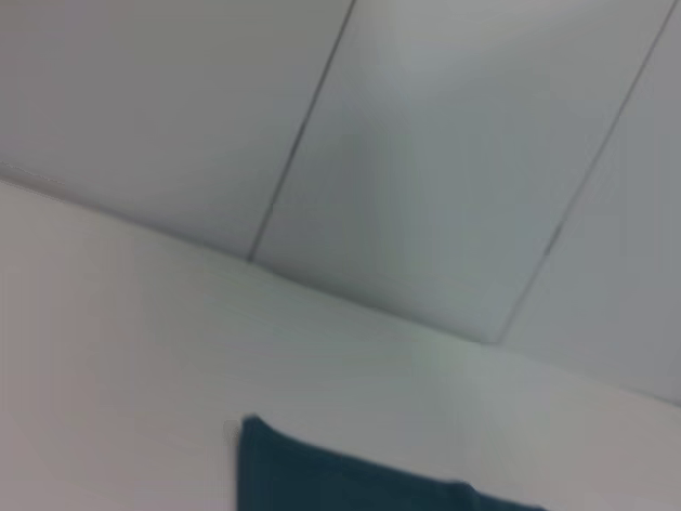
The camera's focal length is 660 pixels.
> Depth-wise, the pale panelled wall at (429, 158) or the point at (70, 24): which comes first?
point at (70, 24)
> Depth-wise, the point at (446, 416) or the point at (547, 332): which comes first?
point at (446, 416)
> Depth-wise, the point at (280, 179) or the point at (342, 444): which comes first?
point at (342, 444)
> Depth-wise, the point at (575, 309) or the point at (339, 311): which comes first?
point at (339, 311)
